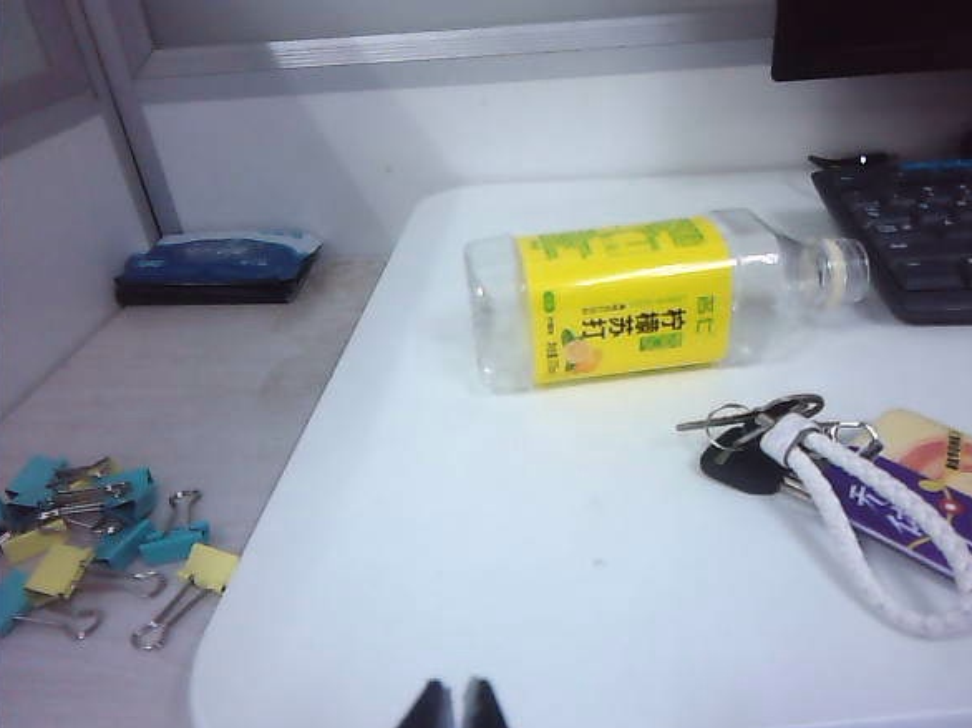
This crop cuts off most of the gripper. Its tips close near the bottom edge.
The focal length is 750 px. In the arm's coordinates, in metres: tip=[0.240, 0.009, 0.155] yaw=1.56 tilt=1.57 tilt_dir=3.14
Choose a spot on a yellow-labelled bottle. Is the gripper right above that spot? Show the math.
Yellow-labelled bottle: pixel (632, 299)
Going straight down, the gripper lands: below the picture
Offset right in the picture ≈ 0.043 m
Offset up in the picture ≈ 0.221 m
Picture right, in the arm's axes = (cos(yaw), sin(yaw)) = (cos(1.56), sin(1.56)) = (0.011, 1.000)
Picture up, in the arm's axes = (-sin(yaw), cos(yaw)) = (-1.000, 0.011)
Move = offset right · picture right + offset up · picture up = 0.043 · (0.011, 1.000) + 0.221 · (-1.000, 0.011) = (-0.221, 0.045) m
Target = tip + move = (0.240, 0.009) + (-0.221, 0.045) = (0.019, 0.054) m
Distance to move = √((-0.221)² + 0.045²) = 0.226 m
Lined up (within 0.02 m)? 0.226 ≥ 0.02, so no
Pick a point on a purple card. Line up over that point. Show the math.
Purple card: pixel (971, 514)
Going straight down, the gripper lands: below the picture
Offset right in the picture ≈ 0.140 m
Offset up in the picture ≈ 0.128 m
Picture right, in the arm's axes = (cos(yaw), sin(yaw)) = (cos(1.56), sin(1.56)) = (0.011, 1.000)
Picture up, in the arm's axes = (-sin(yaw), cos(yaw)) = (-1.000, 0.011)
Move = offset right · picture right + offset up · picture up = 0.140 · (0.011, 1.000) + 0.128 · (-1.000, 0.011) = (-0.126, 0.141) m
Target = tip + move = (0.240, 0.009) + (-0.126, 0.141) = (0.114, 0.150) m
Distance to move = √((-0.126)² + 0.141²) = 0.189 m
Lined up to begin with (within 0.02 m)? 0.189 ≥ 0.02, so no
